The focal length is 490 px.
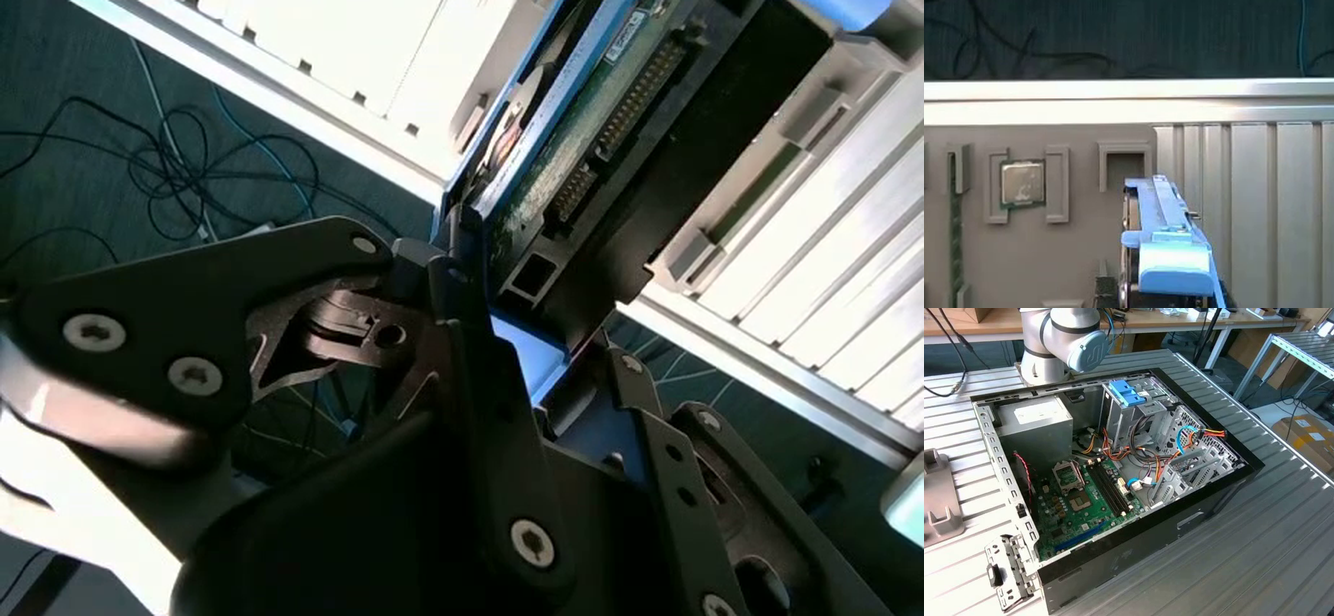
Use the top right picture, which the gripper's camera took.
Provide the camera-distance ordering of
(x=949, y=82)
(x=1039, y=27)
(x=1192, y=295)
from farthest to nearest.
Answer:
(x=1039, y=27) > (x=949, y=82) > (x=1192, y=295)

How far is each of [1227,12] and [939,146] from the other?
39.19 inches

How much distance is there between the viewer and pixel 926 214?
39.6 cm

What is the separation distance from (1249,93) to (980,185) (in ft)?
0.759

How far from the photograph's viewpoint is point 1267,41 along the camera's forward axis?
124.2cm

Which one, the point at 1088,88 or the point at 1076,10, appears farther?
the point at 1076,10

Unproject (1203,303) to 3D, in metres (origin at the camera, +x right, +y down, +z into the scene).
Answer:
(0.019, 0.037, 0.126)

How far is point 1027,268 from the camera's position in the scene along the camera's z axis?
0.404 metres

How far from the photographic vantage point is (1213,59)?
1.238 m

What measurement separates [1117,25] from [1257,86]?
2.826 ft

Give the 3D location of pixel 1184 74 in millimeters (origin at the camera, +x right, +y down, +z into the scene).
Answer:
(139, -203, 1237)

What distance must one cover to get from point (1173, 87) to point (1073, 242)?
0.149 metres

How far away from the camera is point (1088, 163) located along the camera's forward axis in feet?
1.305

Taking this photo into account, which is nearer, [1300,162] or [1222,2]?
[1300,162]

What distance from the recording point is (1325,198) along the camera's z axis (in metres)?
0.423

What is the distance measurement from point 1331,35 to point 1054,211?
3.598ft

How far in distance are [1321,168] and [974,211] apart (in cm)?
28.9

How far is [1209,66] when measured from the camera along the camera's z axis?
4.066 feet

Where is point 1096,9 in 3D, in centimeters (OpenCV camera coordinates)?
(-8.1, -36.2, 121.0)

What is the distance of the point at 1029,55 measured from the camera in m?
1.213

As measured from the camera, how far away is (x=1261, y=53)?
4.081ft

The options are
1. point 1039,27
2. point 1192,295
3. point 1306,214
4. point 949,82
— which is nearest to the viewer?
point 1192,295

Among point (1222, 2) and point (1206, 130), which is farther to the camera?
point (1222, 2)
